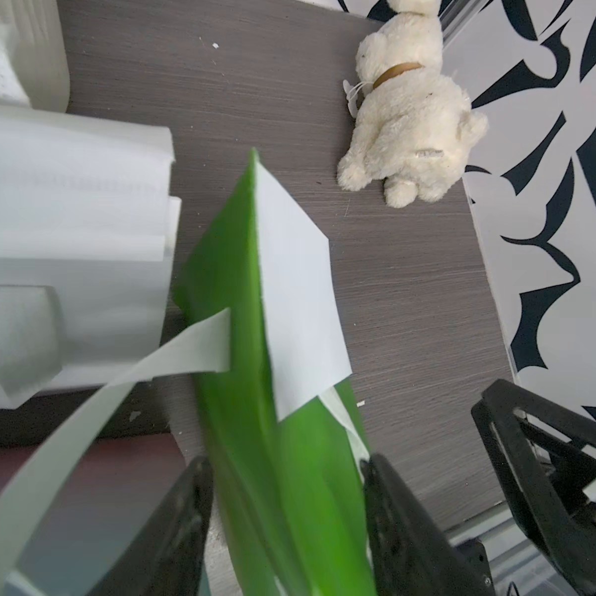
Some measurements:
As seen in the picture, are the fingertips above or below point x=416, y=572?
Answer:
above
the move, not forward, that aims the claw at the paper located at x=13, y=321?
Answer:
left 10.6 centimeters and up 1.8 centimeters
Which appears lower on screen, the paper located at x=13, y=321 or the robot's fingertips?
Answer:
the robot's fingertips
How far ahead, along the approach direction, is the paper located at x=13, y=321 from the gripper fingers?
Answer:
4.8 centimeters
